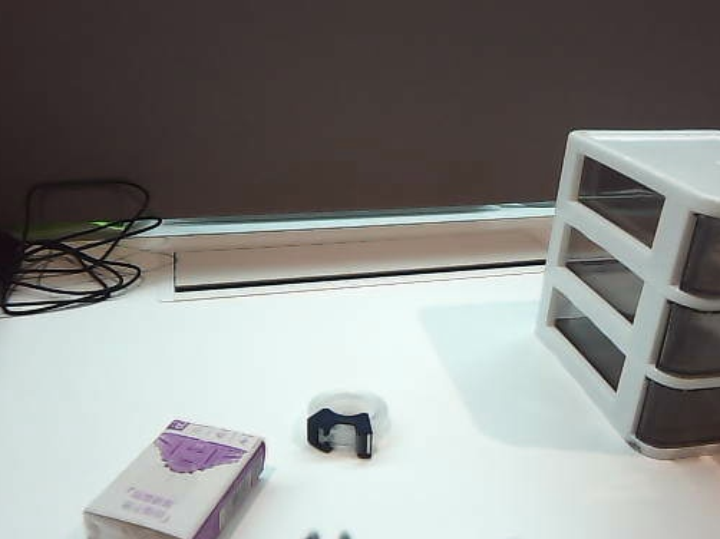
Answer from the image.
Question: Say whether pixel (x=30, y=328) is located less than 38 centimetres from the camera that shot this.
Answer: No

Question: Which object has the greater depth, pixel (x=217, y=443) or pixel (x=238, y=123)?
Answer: pixel (x=238, y=123)

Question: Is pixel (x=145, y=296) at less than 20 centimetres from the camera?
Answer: No

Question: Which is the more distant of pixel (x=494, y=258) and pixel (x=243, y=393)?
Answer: pixel (x=494, y=258)

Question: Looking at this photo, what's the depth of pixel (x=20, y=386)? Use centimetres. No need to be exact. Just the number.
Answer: 42

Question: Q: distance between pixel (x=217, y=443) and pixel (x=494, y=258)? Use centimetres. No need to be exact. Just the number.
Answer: 39

